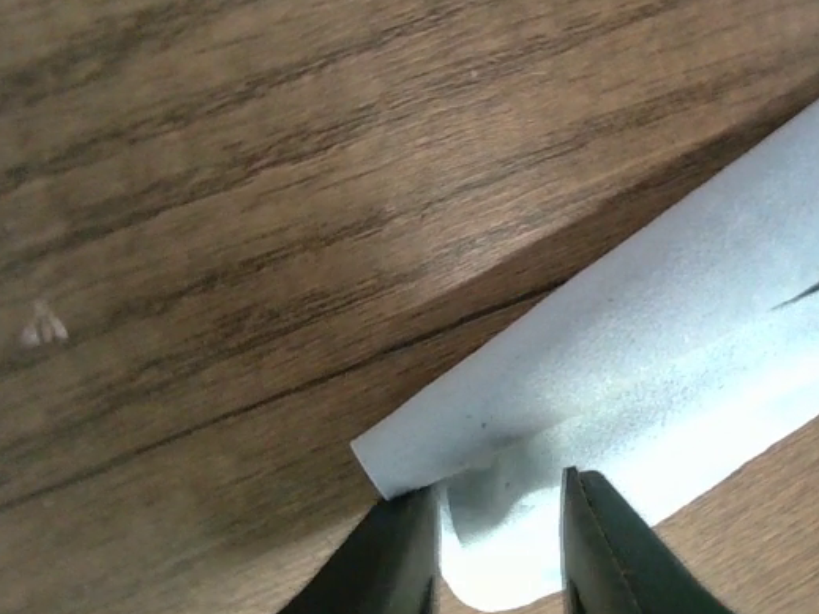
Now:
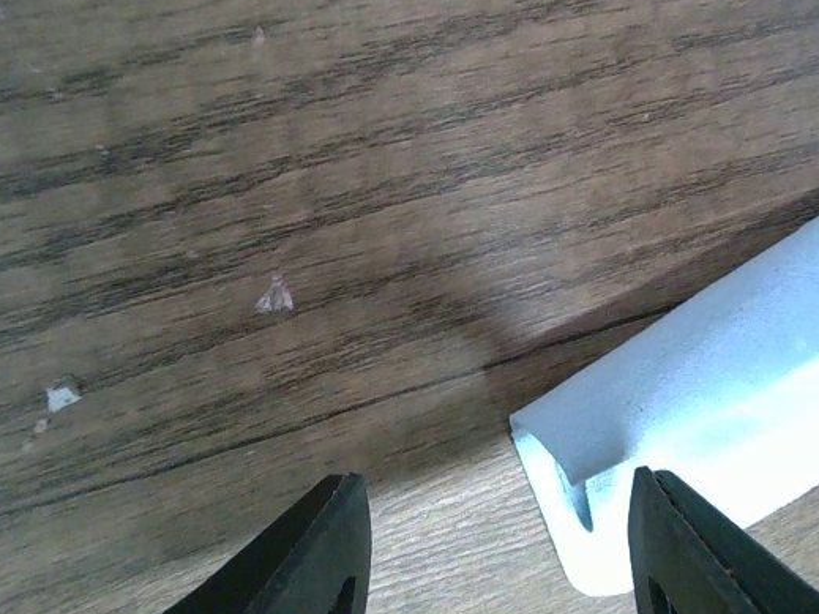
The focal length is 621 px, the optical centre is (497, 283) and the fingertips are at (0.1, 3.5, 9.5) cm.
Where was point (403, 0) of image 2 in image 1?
out of view
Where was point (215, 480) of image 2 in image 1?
[8, 540]
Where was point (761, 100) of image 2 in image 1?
[616, 43]
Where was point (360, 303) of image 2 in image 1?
[152, 324]
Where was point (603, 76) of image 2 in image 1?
[412, 32]
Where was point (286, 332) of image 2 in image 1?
[64, 366]
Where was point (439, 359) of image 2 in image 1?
[261, 376]
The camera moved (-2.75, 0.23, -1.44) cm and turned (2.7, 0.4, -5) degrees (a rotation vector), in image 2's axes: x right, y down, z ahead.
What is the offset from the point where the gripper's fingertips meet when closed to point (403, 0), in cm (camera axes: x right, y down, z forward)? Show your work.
Match in image 1: out of view, so can't triangulate
Depth by eye ~ 9.2 cm
Right of the camera = (x - centre x) * depth / focal length = (403 - 497) * 9.2 / 621 = -1.4 cm
Down from the camera = (y - centre y) * depth / focal length = (0 - 283) * 9.2 / 621 = -4.2 cm
Offset = (right, down, depth) - fingertips = (-1.4, -4.2, 9.2) - (0.1, 3.5, 9.5) = (-1.5, -7.7, -0.3) cm
Would the fingertips close on that exact spot? no
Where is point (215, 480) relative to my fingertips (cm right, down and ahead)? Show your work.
Match in image 1: (8, 540)
Lens distortion: small
Without the rotation = (8, 540) rotated by (-2.7, -0.4, 5) degrees = (-31, 531)
Disparity in x = -31 - 215 = -246 px
Pixels from centre = -31 - 497 = -528 px
Depth = (focal length * move right - pixels from centre * move ahead) / disparity = (621 * (-2.75) - (-528) * (-1.44)) / (-246) = (-1707.75 - 760.32) / (-246) = -2468.07 / (-246) = 10.0 cm
Right of the camera = (x - centre x) * depth / focal length = (215 - 497) * 10.0 / 621 = -4.5 cm
Down from the camera = (y - centre y) * depth / focal length = (480 - 283) * 10.0 / 621 = 3.2 cm
Offset = (right, down, depth) - fingertips = (-4.5, 3.2, 10.0) - (0.1, 3.5, 9.5) = (-4.6, -0.3, 0.5) cm
Would the fingertips close on that exact spot? maybe
